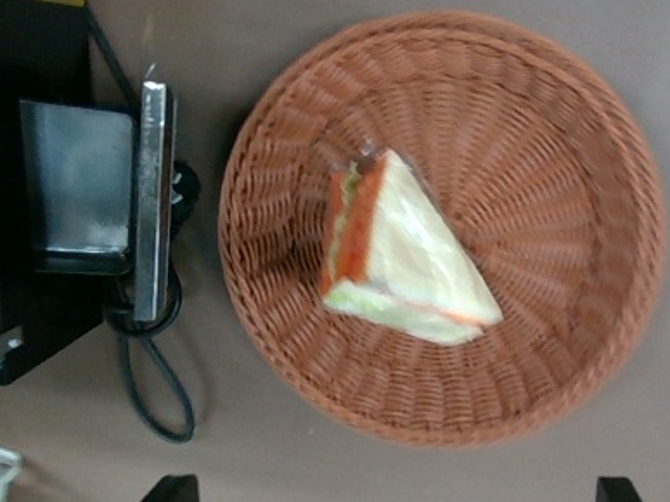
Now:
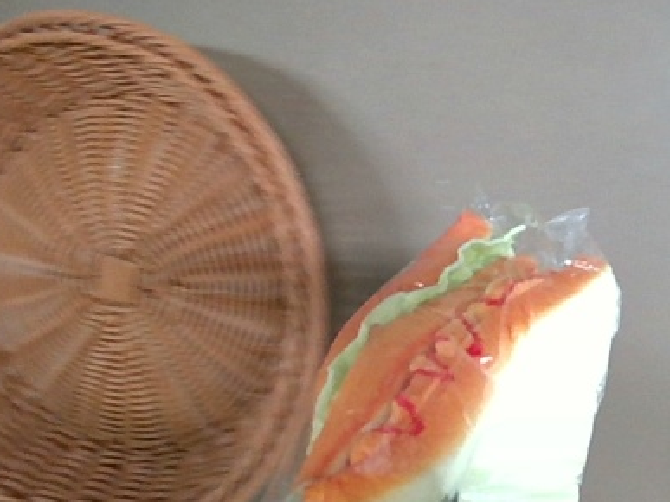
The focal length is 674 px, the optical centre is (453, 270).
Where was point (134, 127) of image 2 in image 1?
[486, 111]
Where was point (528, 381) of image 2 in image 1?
out of view
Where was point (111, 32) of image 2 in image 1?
[527, 44]
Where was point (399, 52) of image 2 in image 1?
out of view
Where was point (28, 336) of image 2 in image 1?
hidden
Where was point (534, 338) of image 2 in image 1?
out of view
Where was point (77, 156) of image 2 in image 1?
[422, 125]
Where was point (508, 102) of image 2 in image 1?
out of view
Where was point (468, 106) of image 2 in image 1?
out of view
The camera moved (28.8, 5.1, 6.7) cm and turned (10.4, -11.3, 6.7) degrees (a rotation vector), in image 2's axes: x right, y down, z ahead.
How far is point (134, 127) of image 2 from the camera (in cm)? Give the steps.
Match in image 1: (486, 111)
Lens distortion: small
Without the rotation = (486, 111) rotated by (-10.4, 11.3, -6.7) degrees = (608, 223)
Shift in x = 608 − 134 = 474 px
Pixels from centre = 608 − 453 = 155 px
Depth = (focal length × move right − pixels from centre × move ahead) / shift = (674 × 28.8 − 155 × 6.7) / 474 = (19411.2 − 1038.5) / 474 = 18372.7 / 474 = 38.8 cm
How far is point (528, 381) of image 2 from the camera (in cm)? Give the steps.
Match in image 1: out of view, so can't triangulate
Depth ≈ 15.6 cm
